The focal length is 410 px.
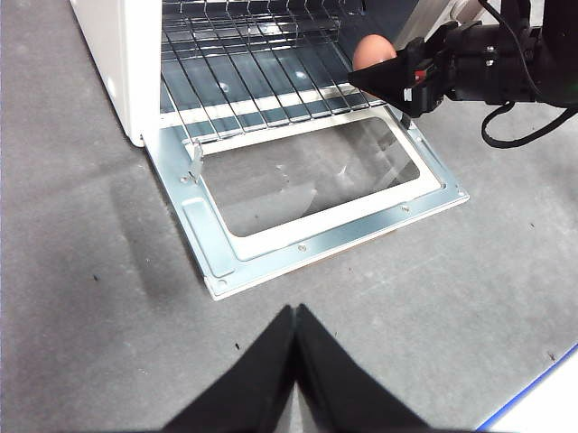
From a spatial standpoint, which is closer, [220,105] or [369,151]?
[220,105]

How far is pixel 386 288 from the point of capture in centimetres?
40.1

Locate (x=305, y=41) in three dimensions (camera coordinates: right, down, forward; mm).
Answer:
(12, -214, 501)

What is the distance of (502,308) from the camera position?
0.432 m

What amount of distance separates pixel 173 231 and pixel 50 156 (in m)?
0.127

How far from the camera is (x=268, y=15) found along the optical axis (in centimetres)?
48.9

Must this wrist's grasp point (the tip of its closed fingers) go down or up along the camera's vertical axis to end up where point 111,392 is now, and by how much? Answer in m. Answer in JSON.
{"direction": "down", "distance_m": 0.094}

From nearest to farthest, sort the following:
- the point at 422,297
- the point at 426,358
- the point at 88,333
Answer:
1. the point at 88,333
2. the point at 426,358
3. the point at 422,297

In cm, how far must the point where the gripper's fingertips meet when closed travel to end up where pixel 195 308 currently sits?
23.3

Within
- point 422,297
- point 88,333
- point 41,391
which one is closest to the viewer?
point 41,391

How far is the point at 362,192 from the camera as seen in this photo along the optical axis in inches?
17.87

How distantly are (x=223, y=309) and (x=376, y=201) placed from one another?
177 millimetres

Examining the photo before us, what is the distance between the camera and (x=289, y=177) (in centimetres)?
43.3

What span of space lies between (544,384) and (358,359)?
19.5 centimetres

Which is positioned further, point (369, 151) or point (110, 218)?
point (369, 151)

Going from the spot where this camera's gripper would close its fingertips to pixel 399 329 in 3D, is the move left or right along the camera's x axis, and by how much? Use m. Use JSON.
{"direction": "right", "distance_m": 0.096}

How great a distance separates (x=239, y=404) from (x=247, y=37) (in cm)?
46.6

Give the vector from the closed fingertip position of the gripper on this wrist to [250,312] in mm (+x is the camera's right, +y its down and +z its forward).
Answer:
(-39, 52, 225)

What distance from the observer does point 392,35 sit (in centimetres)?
42.1

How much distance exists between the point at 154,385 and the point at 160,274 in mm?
86

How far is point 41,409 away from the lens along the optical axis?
0.894ft

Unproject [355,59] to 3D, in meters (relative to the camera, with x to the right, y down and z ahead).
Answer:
(0.062, -0.165, 0.428)

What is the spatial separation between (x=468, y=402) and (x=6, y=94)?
0.507 meters

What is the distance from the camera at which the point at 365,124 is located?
0.509 m

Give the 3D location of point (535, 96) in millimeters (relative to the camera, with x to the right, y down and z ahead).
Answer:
(183, -93, 316)

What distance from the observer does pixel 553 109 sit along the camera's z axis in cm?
66.1

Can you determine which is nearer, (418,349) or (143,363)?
(143,363)
